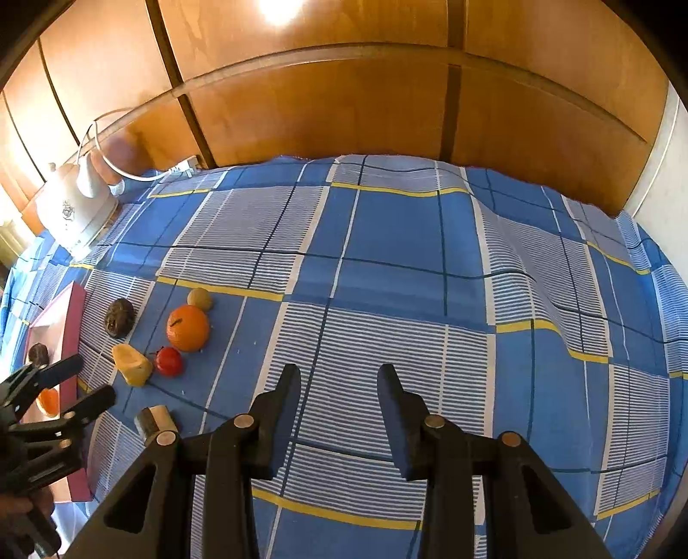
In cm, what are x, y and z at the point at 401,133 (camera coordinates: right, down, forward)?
(8.5, -22.6, 29.9)

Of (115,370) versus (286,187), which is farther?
(286,187)

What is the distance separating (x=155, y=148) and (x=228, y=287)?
0.381 meters

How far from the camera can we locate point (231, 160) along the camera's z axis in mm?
376

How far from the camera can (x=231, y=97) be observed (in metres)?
0.273

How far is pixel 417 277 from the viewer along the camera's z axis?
22.0 centimetres

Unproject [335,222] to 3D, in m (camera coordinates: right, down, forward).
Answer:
(-0.003, -0.079, 0.262)

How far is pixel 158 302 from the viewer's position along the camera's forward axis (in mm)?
237

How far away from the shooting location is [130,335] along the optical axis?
0.219m

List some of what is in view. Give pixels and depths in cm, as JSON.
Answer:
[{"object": "counter", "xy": [387, 258], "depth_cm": 23.3}]

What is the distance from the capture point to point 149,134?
1.049 ft

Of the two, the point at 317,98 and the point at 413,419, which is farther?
the point at 317,98

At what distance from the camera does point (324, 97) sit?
271 millimetres

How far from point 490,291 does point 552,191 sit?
0.832ft

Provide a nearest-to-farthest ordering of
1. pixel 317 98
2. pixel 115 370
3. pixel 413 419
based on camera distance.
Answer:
pixel 413 419 → pixel 115 370 → pixel 317 98

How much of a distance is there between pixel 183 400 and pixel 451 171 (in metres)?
0.382

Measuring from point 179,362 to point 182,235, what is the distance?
0.581ft

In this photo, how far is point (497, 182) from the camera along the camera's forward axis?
283mm
